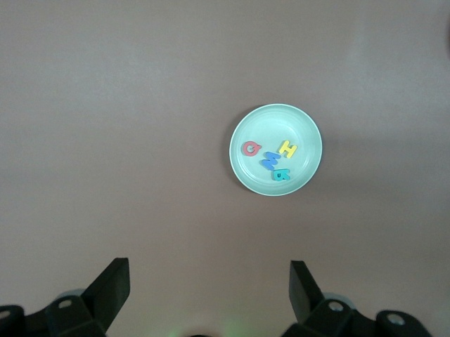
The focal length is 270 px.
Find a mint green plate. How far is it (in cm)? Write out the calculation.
Position in the image: (272, 124)
Edge pixels: (229, 149), (321, 149)
Apparent size = 321 - 229 = 92 px
True size ≈ 19.9 cm
Distance from the camera = focal length · true size / apparent size = 270 · 19.9 / 92 = 58.4 cm
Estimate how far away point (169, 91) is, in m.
0.57
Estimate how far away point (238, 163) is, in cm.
59.8
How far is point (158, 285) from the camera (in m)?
0.67
